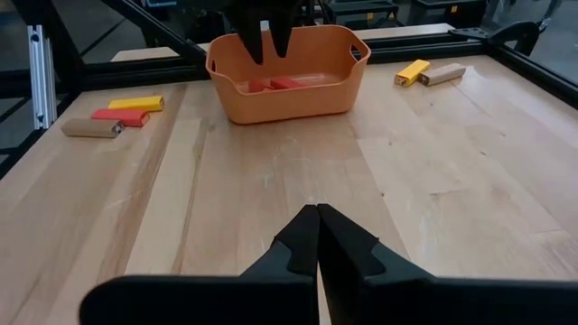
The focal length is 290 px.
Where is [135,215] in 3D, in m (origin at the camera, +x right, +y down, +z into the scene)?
(-0.151, 0.049, 0.284)

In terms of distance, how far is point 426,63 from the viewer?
1.532 feet

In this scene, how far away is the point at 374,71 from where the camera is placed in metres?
0.490

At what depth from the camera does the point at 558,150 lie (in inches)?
12.63

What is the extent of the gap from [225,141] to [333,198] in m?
0.159

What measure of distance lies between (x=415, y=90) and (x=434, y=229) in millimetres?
255

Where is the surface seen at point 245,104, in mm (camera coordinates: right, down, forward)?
(-55, -74, 356)

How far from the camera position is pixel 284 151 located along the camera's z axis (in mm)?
346

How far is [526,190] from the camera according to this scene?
0.281 m

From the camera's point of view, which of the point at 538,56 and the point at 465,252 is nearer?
the point at 465,252

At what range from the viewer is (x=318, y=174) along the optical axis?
1.025 ft

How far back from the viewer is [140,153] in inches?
14.02

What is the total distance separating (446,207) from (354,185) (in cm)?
8.7

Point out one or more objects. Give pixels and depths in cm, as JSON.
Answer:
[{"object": "orange tray", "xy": [289, 94], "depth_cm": 35.5}]

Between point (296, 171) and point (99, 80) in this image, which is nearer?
point (296, 171)

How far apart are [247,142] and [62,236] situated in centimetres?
20.6

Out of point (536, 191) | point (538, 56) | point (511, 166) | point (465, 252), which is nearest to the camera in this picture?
point (465, 252)

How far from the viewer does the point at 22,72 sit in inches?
19.88
